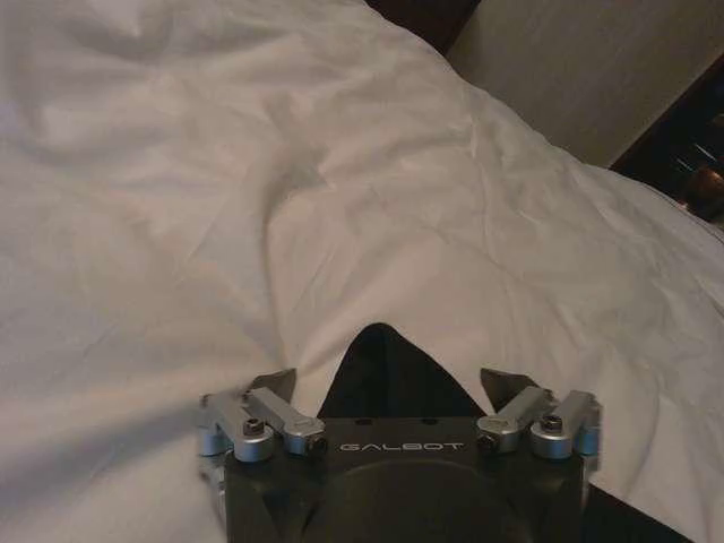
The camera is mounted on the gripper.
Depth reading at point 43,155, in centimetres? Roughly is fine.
20 centimetres from the camera.
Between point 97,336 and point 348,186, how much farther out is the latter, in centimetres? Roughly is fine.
Around 19 centimetres deeper.
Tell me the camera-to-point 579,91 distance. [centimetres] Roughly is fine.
The camera is 313 centimetres from point 579,91.
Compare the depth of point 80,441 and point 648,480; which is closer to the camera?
Point 80,441 is closer.
